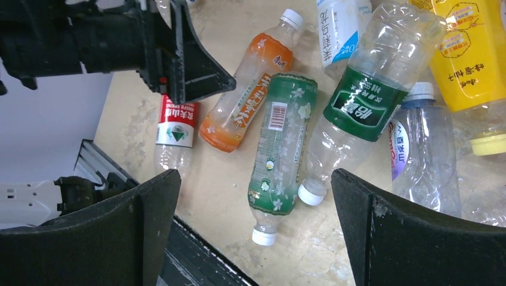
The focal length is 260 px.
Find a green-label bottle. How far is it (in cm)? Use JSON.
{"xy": [283, 140], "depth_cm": 31.1}
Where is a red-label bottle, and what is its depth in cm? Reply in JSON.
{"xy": [175, 127], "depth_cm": 43.7}
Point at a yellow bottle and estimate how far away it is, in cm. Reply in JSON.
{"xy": [471, 53], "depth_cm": 22.0}
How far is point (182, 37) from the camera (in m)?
0.247
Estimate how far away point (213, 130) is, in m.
0.371
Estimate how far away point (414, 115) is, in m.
0.243
